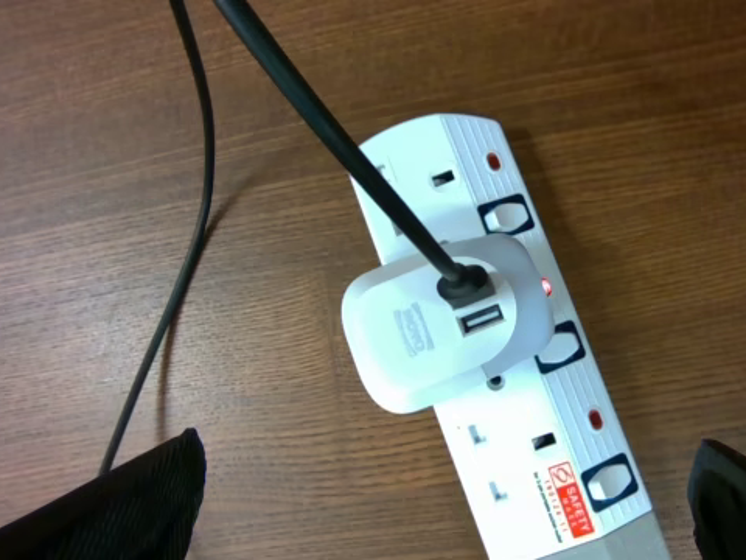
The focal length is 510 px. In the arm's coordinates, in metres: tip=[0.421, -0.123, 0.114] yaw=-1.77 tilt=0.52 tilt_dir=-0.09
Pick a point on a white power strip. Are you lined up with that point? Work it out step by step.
White power strip: pixel (550, 476)
Spot straight below the gripper: (465, 394)
Gap right in the picture: about 0.032 m
Gap up in the picture: about -0.030 m
Picture right, in the arm's axes = (cos(yaw), sin(yaw)) = (cos(-1.77), sin(-1.77)) = (-0.198, -0.980)
Picture up, in the arm's axes = (-sin(yaw), cos(yaw)) = (0.980, -0.198)
Move = gap right * picture right + gap up * picture up = 0.032 * (-0.198, -0.980) + (-0.030) * (0.980, -0.198) = (-0.036, -0.025) m
Goal = tip + move = (0.421, -0.123) + (-0.036, -0.025) = (0.385, -0.148) m
Length of the move = sqrt((-0.036)^2 + (-0.025)^2) = 0.044 m
Lined up (within 0.02 m)? 0.044 >= 0.02, so no
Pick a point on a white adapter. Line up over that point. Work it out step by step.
White adapter: pixel (432, 349)
Spot straight below the gripper: (465, 394)
Gap right in the picture: about -0.010 m
Gap up in the picture: about 0.018 m
Picture right, in the arm's axes = (cos(yaw), sin(yaw)) = (cos(-1.77), sin(-1.77)) = (-0.198, -0.980)
Picture up, in the arm's axes = (-sin(yaw), cos(yaw)) = (0.980, -0.198)
Move = gap right * picture right + gap up * picture up = -0.010 * (-0.198, -0.980) + 0.018 * (0.980, -0.198) = (0.020, 0.006) m
Goal = tip + move = (0.421, -0.123) + (0.020, 0.006) = (0.441, -0.117) m
Length of the move = sqrt(0.020^2 + 0.006^2) = 0.021 m
Lined up before moving (within 0.02 m)? 0.021 >= 0.02, so no
